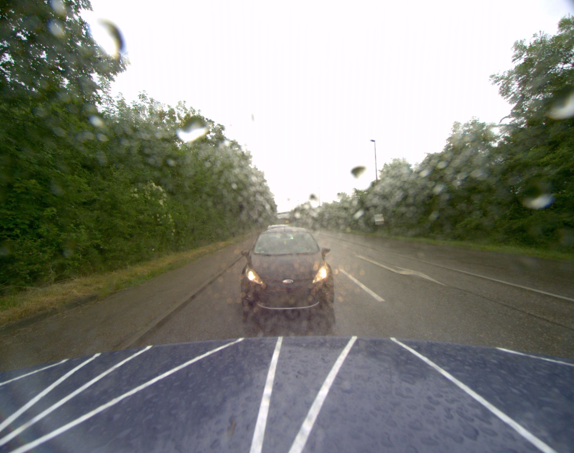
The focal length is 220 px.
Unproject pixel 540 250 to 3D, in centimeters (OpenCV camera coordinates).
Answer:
(1045, 98, 934)

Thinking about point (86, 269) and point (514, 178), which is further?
point (514, 178)

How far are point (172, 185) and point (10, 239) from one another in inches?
332

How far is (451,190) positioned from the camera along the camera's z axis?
48.1 feet

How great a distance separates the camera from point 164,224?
9749 millimetres

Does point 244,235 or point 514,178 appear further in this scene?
point 244,235

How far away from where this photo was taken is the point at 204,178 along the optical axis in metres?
17.2

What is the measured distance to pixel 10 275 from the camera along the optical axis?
4.07 metres

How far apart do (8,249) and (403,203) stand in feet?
70.7

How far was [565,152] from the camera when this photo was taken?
7.88 meters

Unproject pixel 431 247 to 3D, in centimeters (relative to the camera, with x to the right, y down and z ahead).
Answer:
(823, 122, 1277)

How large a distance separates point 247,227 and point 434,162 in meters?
22.5

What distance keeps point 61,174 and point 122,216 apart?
2029 mm

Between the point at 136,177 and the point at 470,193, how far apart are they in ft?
59.1

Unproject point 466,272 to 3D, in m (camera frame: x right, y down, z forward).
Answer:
(5.47, 1.39, 6.84)

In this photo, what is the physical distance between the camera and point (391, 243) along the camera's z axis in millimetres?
15397

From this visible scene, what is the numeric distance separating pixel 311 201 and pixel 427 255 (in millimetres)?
64712

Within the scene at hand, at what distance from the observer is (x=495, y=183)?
11.3 m

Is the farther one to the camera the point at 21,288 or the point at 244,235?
the point at 244,235

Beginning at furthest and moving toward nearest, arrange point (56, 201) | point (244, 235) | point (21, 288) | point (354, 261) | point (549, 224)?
point (244, 235) > point (549, 224) > point (354, 261) > point (56, 201) > point (21, 288)

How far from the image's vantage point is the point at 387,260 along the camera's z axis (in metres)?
9.10

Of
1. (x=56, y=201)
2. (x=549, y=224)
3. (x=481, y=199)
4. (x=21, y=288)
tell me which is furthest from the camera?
(x=481, y=199)

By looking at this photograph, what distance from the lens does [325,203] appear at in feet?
205
